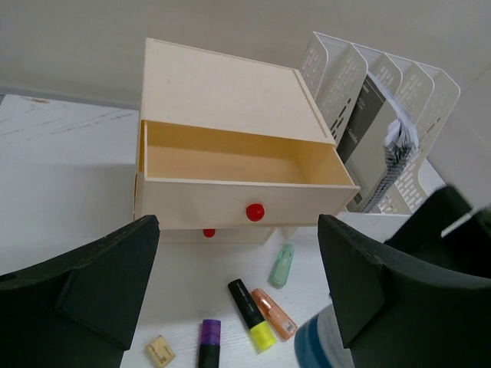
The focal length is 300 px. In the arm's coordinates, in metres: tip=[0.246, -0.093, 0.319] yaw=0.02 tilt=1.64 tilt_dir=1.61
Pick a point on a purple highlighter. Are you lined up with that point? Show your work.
Purple highlighter: pixel (209, 343)
Going straight down, the gripper lands at: (165, 367)
Error right in the picture ~ 0.049 m
Error up in the picture ~ 0.028 m
Picture right, in the arm's axes = (cos(yaw), sin(yaw)) = (cos(0.02), sin(0.02)) = (1.000, 0.020)
Picture up, in the arm's axes = (-sin(yaw), cos(yaw)) = (-0.020, 1.000)
Move = error right * picture right + error up * picture up = 0.049 * (1.000, 0.020) + 0.028 * (-0.020, 1.000) = (0.048, 0.029) m
New position = tip + move = (0.246, -0.093) + (0.048, 0.029) = (0.294, -0.064) m
Length of the move = sqrt(0.048**2 + 0.029**2) = 0.056 m
Lined up (within 0.02 m)? 0.056 >= 0.02, so no
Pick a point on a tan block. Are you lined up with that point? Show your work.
Tan block: pixel (160, 349)
Going straight down, the gripper lands at: (165, 367)
Error right in the picture ~ -0.011 m
Error up in the picture ~ 0.016 m
Picture right, in the arm's axes = (cos(yaw), sin(yaw)) = (cos(0.02), sin(0.02)) = (1.000, 0.020)
Picture up, in the arm's axes = (-sin(yaw), cos(yaw)) = (-0.020, 1.000)
Move = error right * picture right + error up * picture up = -0.011 * (1.000, 0.020) + 0.016 * (-0.020, 1.000) = (-0.011, 0.016) m
New position = tip + move = (0.246, -0.093) + (-0.011, 0.016) = (0.235, -0.077) m
Length of the move = sqrt((-0.011)**2 + 0.016**2) = 0.019 m
Lined up (within 0.02 m)? 0.019 < 0.02, so yes
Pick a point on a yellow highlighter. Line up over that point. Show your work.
Yellow highlighter: pixel (251, 314)
Going straight down, the gripper lands at: (165, 367)
Error right in the picture ~ 0.107 m
Error up in the picture ~ 0.072 m
Picture right, in the arm's axes = (cos(yaw), sin(yaw)) = (cos(0.02), sin(0.02)) = (1.000, 0.020)
Picture up, in the arm's axes = (-sin(yaw), cos(yaw)) = (-0.020, 1.000)
Move = error right * picture right + error up * picture up = 0.107 * (1.000, 0.020) + 0.072 * (-0.020, 1.000) = (0.106, 0.074) m
New position = tip + move = (0.246, -0.093) + (0.106, 0.074) = (0.352, -0.019) m
Length of the move = sqrt(0.106**2 + 0.074**2) = 0.129 m
Lined up to begin with (within 0.02 m)? 0.129 >= 0.02, so no
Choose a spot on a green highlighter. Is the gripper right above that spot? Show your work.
Green highlighter: pixel (281, 265)
Going straight down, the gripper lands at: (165, 367)
Error right in the picture ~ 0.163 m
Error up in the picture ~ 0.161 m
Picture right, in the arm's axes = (cos(yaw), sin(yaw)) = (cos(0.02), sin(0.02)) = (1.000, 0.020)
Picture up, in the arm's axes = (-sin(yaw), cos(yaw)) = (-0.020, 1.000)
Move = error right * picture right + error up * picture up = 0.163 * (1.000, 0.020) + 0.161 * (-0.020, 1.000) = (0.160, 0.164) m
New position = tip + move = (0.246, -0.093) + (0.160, 0.164) = (0.406, 0.071) m
Length of the move = sqrt(0.160**2 + 0.164**2) = 0.229 m
Lined up (within 0.02 m)? 0.229 >= 0.02, so no
